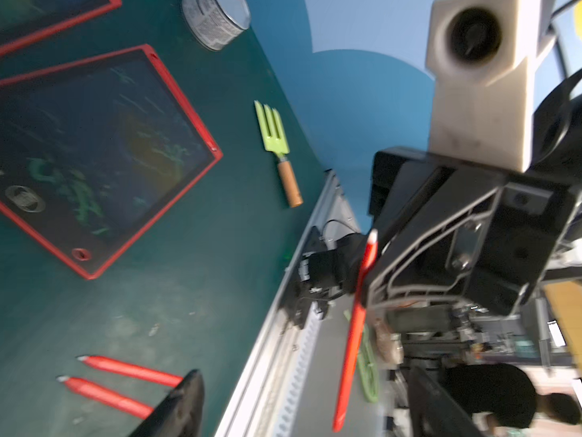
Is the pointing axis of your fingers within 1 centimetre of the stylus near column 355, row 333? Nope
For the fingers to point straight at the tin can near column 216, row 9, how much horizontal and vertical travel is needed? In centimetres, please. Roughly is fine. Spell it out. Left: twelve centimetres / up: sixteen centimetres
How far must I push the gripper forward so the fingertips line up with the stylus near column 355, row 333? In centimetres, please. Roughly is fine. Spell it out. Three centimetres
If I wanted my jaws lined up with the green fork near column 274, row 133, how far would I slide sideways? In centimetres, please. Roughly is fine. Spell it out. Left: six centimetres
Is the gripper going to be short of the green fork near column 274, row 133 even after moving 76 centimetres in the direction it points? Nope
